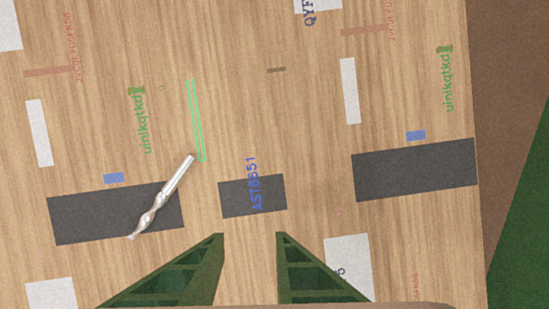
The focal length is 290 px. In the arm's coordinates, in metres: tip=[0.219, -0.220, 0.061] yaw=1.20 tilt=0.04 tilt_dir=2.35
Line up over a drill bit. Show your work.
Drill bit: at (165, 193)
Spot straight below the gripper: (254, 206)
Gap right in the image ≈ -0.062 m
Gap up in the image ≈ 0.012 m
Image right, in the arm's axes = (cos(yaw), sin(yaw)) = (cos(1.20), sin(1.20)) = (0.362, 0.932)
Image up, in the arm's axes = (-sin(yaw), cos(yaw)) = (-0.932, 0.362)
Move = gap right × image right + gap up × image up = -0.062 × (0.362, 0.932) + 0.012 × (-0.932, 0.362) = (-0.034, -0.053) m
Target = tip + move = (0.219, -0.220) + (-0.034, -0.053) = (0.185, -0.273) m
Length of the move = √((-0.034)² + (-0.053)²) = 0.063 m
Lined up to begin with (within 0.02 m)? 0.063 ≥ 0.02, so no
